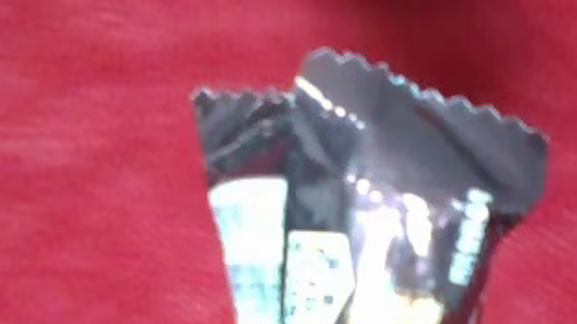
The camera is 12in above the table.
